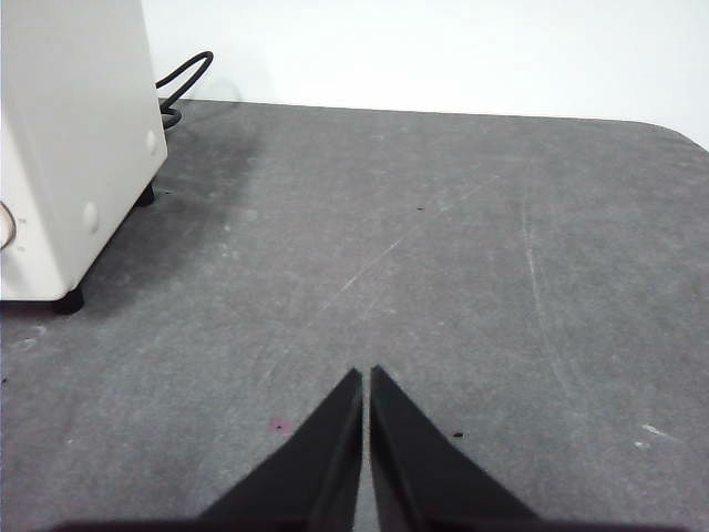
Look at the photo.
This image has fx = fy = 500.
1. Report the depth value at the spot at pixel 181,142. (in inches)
21.8 inches.
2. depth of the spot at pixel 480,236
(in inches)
16.4 inches.
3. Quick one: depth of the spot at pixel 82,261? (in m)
0.288 metres.
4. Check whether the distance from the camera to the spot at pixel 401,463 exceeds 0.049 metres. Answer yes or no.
Yes.
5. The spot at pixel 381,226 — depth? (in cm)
42.3 centimetres.
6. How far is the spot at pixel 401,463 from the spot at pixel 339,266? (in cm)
29.3 centimetres.
